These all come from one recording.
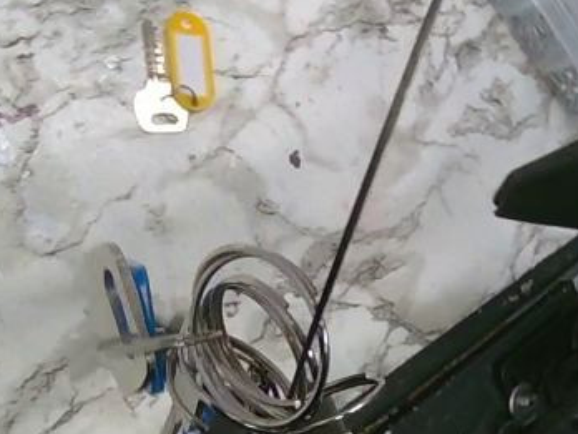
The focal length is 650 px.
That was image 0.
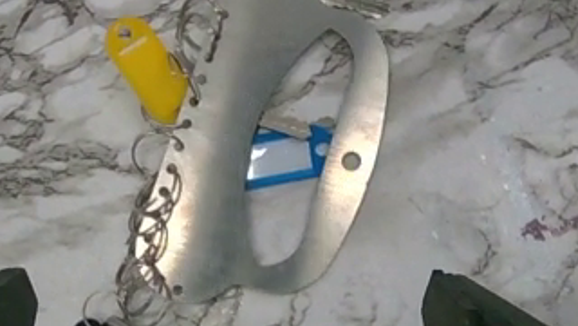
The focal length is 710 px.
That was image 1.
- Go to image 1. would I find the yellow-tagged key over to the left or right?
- left
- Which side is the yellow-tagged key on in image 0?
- left
